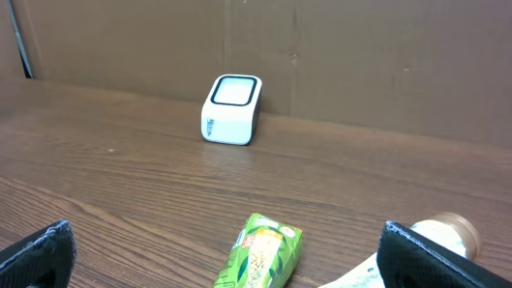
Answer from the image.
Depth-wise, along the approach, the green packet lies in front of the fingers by 12 cm.
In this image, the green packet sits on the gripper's right.
